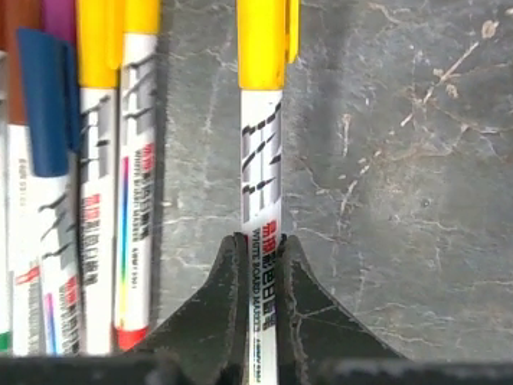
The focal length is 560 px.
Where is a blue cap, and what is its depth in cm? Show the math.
Pixel: (39, 49)
Opposite edges: (39, 30), (56, 176)
Span in the image = √((56 - 39)² + (176 - 30)²) = 147 px
Real span ≈ 4.1 cm
Distance from the camera = focal length · real span / span in the image = 560 · 4.1 / 147 = 15.6 cm
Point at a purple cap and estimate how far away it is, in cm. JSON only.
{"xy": [59, 3], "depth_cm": 16.1}
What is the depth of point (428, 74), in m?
0.17
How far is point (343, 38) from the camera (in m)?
0.17
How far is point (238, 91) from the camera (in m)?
0.17
